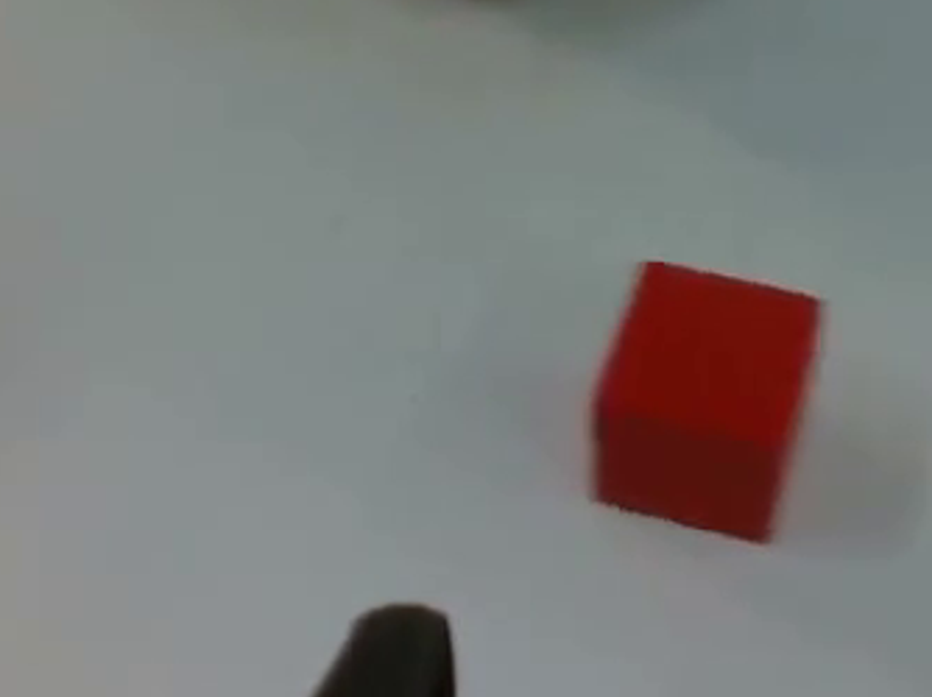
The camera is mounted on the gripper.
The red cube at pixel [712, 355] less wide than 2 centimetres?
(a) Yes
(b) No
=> (b) No
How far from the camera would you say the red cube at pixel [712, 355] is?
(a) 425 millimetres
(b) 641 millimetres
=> (a) 425 millimetres
